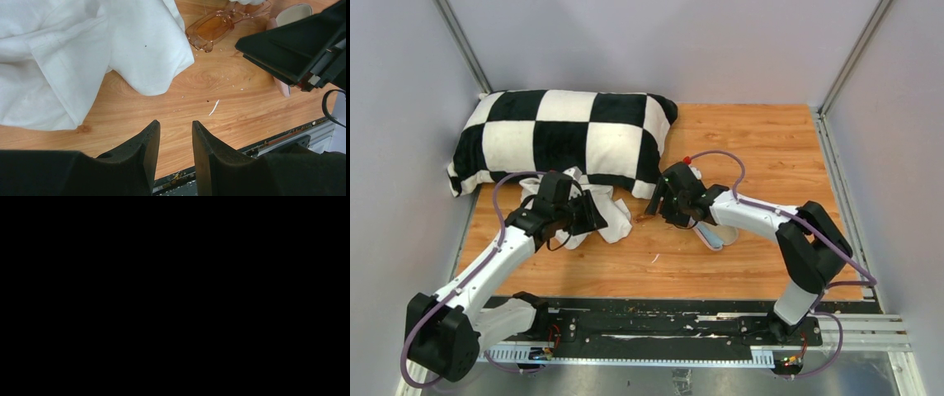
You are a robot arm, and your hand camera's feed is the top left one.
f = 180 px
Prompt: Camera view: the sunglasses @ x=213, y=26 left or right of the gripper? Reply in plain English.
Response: right

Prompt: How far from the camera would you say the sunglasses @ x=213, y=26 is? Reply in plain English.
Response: The depth is 10.5 inches.

